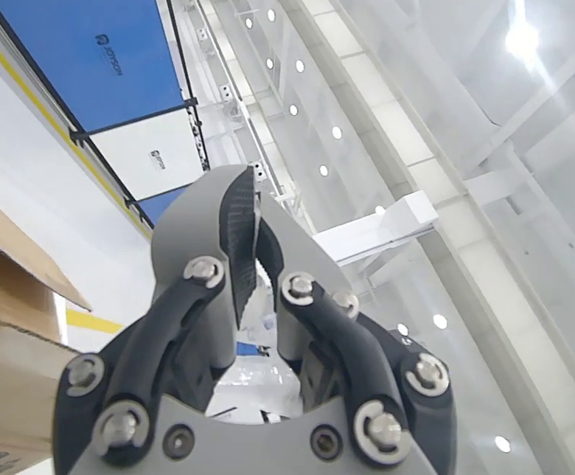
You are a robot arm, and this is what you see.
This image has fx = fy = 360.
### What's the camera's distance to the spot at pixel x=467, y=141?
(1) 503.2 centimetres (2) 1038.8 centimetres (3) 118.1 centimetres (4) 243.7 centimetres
(1) 503.2 centimetres

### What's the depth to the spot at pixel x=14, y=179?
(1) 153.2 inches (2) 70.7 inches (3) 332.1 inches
(2) 70.7 inches

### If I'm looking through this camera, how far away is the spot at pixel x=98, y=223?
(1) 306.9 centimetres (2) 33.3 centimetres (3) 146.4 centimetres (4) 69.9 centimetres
(1) 306.9 centimetres

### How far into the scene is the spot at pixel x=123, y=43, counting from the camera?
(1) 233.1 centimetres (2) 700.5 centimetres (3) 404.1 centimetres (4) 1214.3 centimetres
(1) 233.1 centimetres

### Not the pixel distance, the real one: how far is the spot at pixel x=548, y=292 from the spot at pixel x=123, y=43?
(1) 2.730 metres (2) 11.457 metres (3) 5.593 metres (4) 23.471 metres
(3) 5.593 metres

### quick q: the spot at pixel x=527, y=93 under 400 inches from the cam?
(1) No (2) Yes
(2) Yes

